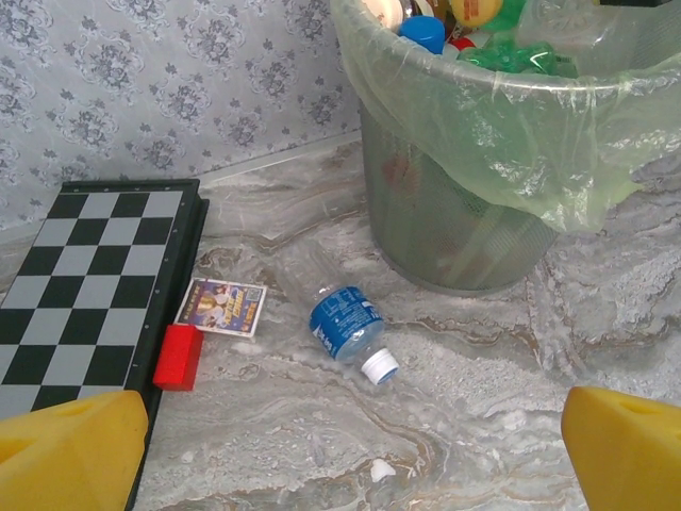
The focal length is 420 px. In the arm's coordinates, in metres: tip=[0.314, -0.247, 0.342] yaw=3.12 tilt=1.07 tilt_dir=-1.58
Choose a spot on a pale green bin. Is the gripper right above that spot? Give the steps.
Pale green bin: pixel (458, 224)
Spot straight below the gripper: below the picture
Gap right in the picture ≈ 0.087 m
Gap up in the picture ≈ 0.201 m
Picture right, in the arm's axes = (cos(yaw), sin(yaw)) = (cos(3.12), sin(3.12)) = (-1.000, 0.022)
Picture up, in the arm's axes = (-sin(yaw), cos(yaw)) = (-0.022, -1.000)
Move = gap right · picture right + gap up · picture up = 0.087 · (-1.000, 0.022) + 0.201 · (-0.022, -1.000) = (-0.091, -0.199) m
Goal = tip + move = (0.314, -0.247) + (-0.091, -0.199) = (0.223, -0.446) m
Distance to move = √((-0.091)² + (-0.199)²) = 0.219 m
Lined up (within 0.02 m)? 0.219 ≥ 0.02, so no
